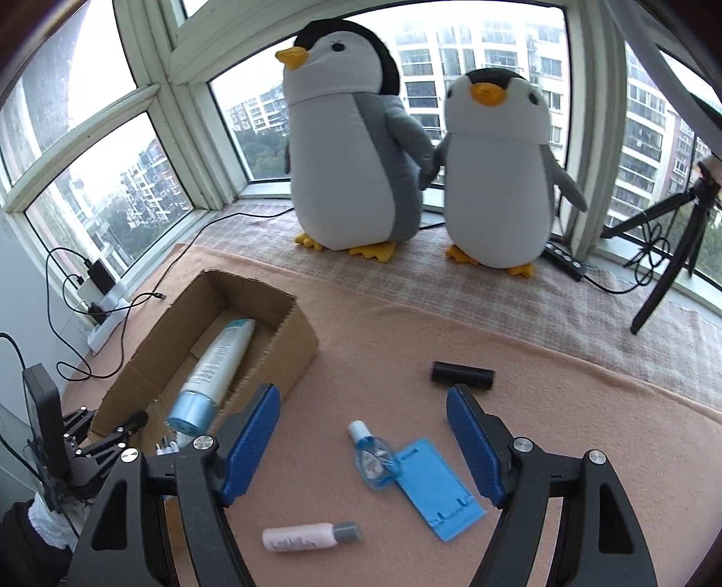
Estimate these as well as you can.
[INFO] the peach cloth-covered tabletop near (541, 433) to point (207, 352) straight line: 30.4 centimeters
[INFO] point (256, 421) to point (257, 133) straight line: 58.7 centimeters
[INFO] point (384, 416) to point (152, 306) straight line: 44.3 centimeters
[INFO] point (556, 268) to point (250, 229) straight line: 49.4 centimeters
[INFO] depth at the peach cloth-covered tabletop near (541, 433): 17.0 centimeters
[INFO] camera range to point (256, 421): 8.7 centimeters
